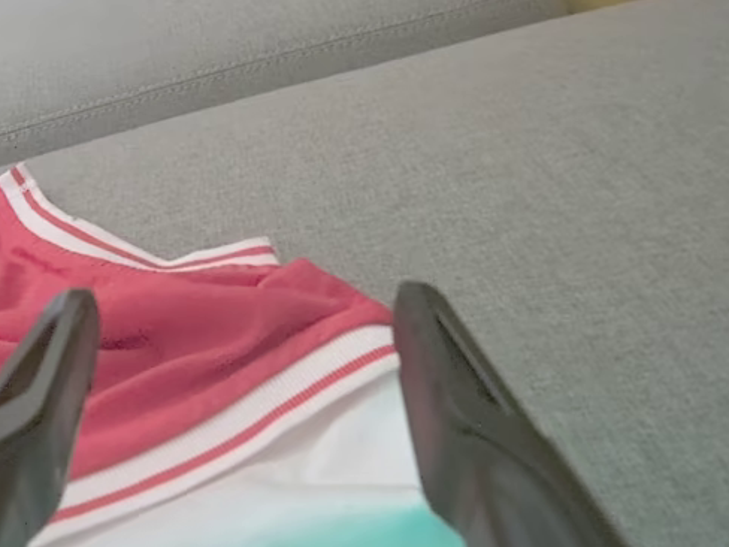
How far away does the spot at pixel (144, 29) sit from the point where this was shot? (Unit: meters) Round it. 0.56m
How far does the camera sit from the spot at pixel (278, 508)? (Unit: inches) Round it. 6in
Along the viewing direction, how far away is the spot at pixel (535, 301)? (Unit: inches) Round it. 8in
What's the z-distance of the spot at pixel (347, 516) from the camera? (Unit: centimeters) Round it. 15cm
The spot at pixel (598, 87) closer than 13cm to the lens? nope
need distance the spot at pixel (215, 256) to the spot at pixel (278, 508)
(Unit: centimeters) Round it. 10cm
